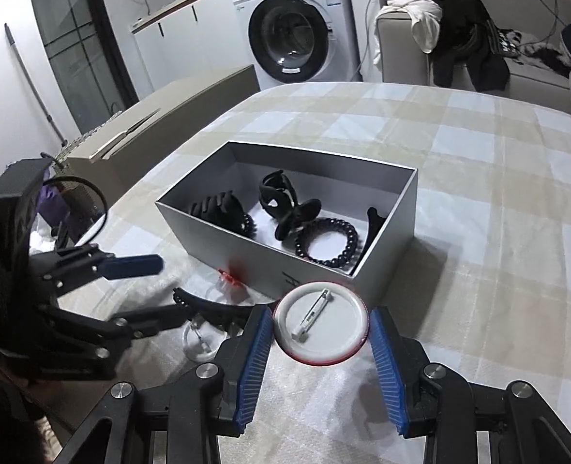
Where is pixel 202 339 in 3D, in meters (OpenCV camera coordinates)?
(-0.063, 0.078, 0.205)

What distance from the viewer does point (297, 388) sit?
165 millimetres

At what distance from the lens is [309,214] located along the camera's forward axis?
24.8 cm

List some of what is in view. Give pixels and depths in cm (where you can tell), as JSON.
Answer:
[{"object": "black beaded band", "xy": [326, 241]}, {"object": "sofa", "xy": [532, 69], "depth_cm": 68.7}, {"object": "washing machine", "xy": [300, 26], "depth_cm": 122.3}]

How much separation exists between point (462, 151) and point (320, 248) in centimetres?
20.9

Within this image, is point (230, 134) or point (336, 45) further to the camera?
point (336, 45)

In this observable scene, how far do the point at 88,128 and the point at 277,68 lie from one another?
5.235 feet

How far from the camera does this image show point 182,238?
0.830 ft

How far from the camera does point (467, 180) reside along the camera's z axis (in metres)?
0.252

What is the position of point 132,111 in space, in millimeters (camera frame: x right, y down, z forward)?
(-420, -321, 682)

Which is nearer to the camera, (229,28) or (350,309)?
(350,309)

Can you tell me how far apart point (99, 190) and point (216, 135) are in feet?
0.972

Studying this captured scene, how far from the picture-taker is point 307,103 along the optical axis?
1.588 feet

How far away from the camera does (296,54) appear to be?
132.3 cm

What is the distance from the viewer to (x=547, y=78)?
636 mm

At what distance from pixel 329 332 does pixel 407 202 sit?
0.339ft

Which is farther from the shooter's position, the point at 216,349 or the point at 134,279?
the point at 134,279

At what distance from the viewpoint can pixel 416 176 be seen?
0.182 metres
